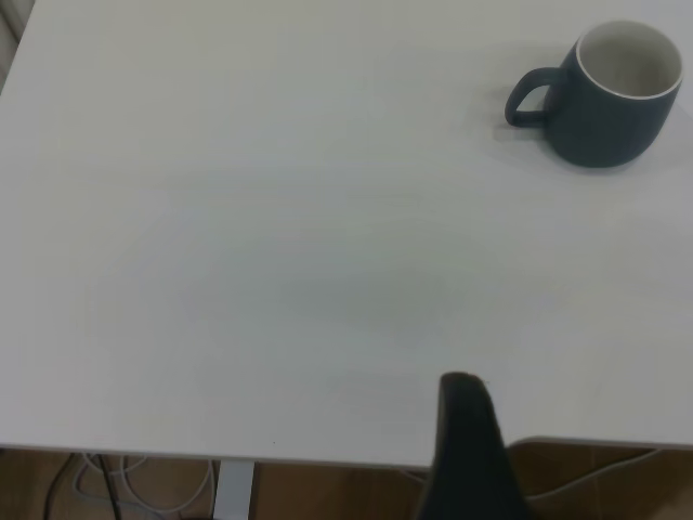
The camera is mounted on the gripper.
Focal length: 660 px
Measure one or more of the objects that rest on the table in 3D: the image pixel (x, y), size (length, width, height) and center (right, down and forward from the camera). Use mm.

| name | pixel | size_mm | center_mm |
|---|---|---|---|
| dark green mug | [615, 90] | [112, 77, 94] | [189, -129, 529] |

